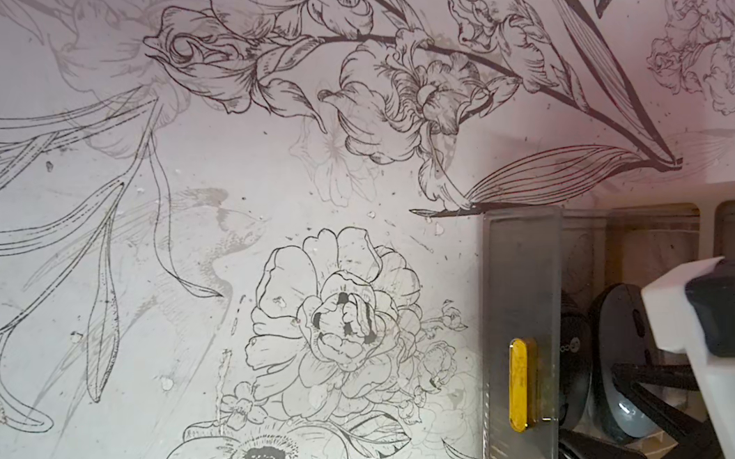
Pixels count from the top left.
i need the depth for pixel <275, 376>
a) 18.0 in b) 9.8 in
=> b
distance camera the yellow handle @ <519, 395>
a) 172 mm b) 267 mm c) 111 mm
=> b
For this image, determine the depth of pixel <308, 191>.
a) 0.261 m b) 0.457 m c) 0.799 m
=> a
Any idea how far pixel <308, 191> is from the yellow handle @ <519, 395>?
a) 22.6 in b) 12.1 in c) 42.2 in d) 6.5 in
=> d
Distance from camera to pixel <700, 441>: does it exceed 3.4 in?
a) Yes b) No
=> a
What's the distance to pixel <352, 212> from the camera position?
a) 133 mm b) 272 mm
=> b
